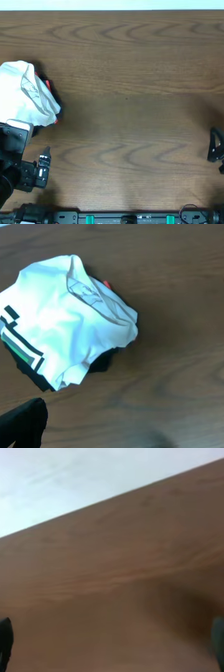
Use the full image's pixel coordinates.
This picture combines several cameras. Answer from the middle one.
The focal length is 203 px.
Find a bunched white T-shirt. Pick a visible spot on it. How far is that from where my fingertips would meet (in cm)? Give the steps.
Where the fingertips would meet: pixel (140, 407), depth ~ 9.5 cm
Bunched white T-shirt: pixel (66, 323), depth ~ 31.6 cm
Ahead = object depth - fingertip depth = 31.6 - 9.5 = 22.1 cm
Right of the fingertips ~ -11.8 cm
Down from the fingertips ~ -5.4 cm
Straight-line distance = sqrt(ahead**2 + right**2 + down**2) = sqrt(22.1**2 + (-11.8)**2 + (-5.4)**2) = 25.6 cm
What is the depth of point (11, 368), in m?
0.438
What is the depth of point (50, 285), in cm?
33.9
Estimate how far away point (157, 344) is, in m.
0.429
